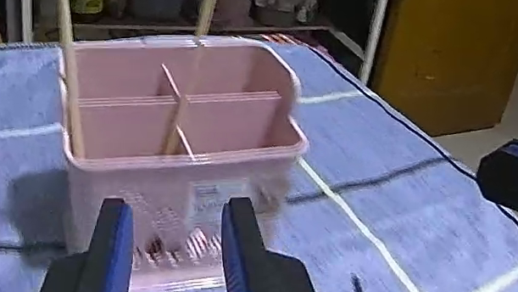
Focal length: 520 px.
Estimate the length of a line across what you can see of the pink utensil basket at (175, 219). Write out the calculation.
Physical span: about 17.4 cm
Edges: (182, 38), (190, 288)
Span in pixels = sqrt((190 - 182)^2 + (288 - 38)^2) = 250 px
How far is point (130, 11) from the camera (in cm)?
163.7
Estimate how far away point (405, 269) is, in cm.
36.0
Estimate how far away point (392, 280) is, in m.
0.351
